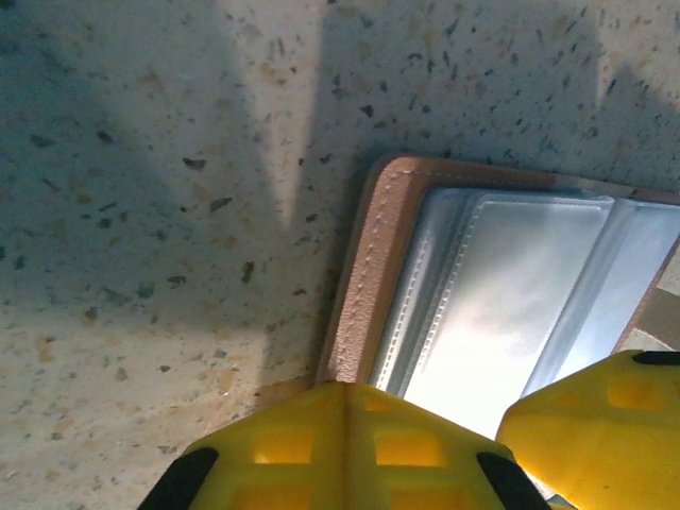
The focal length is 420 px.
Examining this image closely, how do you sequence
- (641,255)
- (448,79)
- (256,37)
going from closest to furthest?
(256,37)
(448,79)
(641,255)

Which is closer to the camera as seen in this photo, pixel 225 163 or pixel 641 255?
pixel 225 163

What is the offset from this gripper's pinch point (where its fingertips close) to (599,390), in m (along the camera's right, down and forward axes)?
(0.059, -0.003, 0.002)

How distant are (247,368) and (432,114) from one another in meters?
0.063

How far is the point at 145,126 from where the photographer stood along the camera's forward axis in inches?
2.21

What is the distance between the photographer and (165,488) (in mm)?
54

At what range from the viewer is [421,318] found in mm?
91

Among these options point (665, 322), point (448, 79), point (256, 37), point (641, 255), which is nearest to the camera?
point (256, 37)

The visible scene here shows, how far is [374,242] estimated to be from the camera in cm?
7.9

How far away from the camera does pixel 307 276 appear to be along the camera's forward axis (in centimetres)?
8.3

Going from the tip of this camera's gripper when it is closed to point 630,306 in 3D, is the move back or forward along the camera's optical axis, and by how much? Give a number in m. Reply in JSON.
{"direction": "forward", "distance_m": 0.065}

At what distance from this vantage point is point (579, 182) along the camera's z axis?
4.43 inches

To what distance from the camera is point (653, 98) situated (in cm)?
12.0

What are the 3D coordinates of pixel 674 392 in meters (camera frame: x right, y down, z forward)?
(0.073, 0.030, 0.089)

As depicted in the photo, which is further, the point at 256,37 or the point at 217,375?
the point at 217,375

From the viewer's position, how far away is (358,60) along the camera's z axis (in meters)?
0.068

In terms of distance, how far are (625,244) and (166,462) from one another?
14.1 centimetres

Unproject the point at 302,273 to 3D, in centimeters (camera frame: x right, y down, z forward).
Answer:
(-0.7, 0.4, 8.2)

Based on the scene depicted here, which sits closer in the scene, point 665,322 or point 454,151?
point 454,151

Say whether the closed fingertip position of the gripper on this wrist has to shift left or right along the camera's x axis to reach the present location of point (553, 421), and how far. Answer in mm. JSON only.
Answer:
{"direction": "right", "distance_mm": 47}

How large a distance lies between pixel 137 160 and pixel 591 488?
0.113 meters

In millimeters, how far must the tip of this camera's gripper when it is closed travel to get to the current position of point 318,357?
12

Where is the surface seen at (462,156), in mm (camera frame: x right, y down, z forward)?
(27, -21, 90)

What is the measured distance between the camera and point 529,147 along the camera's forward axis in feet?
0.330

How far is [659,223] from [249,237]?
138 mm

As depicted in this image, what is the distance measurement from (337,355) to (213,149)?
49mm

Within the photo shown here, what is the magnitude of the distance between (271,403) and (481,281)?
0.181 feet
